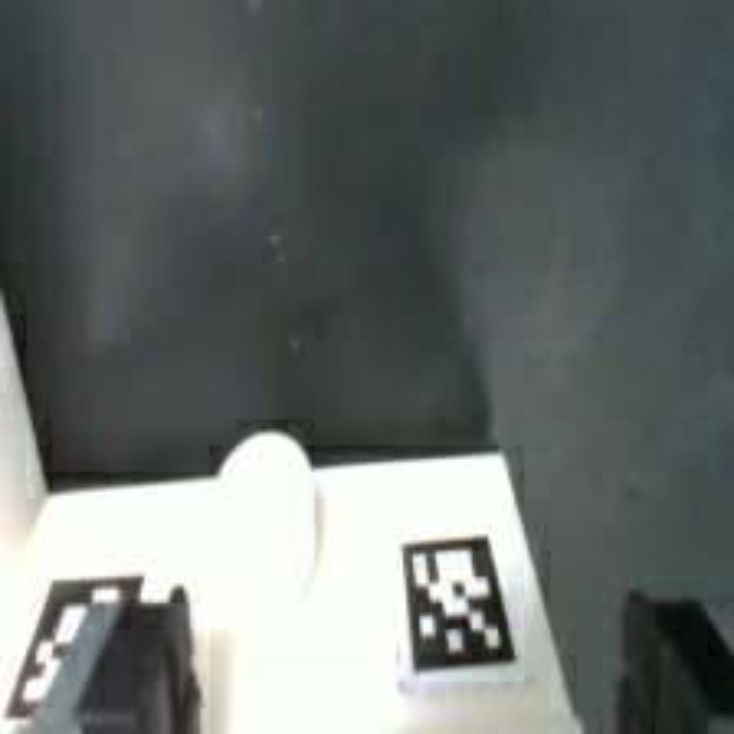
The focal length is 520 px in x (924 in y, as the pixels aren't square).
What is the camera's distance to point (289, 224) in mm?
113

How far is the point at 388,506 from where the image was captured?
12.7cm

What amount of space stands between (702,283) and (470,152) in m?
0.062

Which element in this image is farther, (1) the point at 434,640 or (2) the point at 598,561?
(2) the point at 598,561

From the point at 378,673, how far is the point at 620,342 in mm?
75

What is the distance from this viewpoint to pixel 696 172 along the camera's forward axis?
0.117 meters

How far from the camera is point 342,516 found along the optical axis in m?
0.126

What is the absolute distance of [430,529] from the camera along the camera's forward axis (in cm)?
12.3

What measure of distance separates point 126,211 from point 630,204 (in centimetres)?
11.1

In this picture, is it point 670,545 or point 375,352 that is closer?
point 375,352

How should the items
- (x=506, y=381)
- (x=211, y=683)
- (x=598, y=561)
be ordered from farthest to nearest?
(x=598, y=561) > (x=506, y=381) > (x=211, y=683)

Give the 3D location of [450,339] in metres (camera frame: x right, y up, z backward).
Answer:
(0.019, 0.003, -0.125)

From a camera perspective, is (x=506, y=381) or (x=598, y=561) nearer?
(x=506, y=381)

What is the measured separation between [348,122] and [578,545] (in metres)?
0.094

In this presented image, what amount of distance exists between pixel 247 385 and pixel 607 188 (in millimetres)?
87

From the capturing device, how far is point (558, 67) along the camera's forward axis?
0.354 feet

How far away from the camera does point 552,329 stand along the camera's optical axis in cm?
12.6

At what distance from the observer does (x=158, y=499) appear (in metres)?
0.129

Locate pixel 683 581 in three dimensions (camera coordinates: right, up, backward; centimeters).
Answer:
(9.2, -3.7, -15.4)

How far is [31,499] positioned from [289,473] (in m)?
0.065

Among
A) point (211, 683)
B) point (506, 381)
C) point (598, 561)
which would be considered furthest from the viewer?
point (598, 561)

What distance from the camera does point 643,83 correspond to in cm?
11.0

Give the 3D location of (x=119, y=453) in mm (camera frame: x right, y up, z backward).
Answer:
(-62, -13, -127)
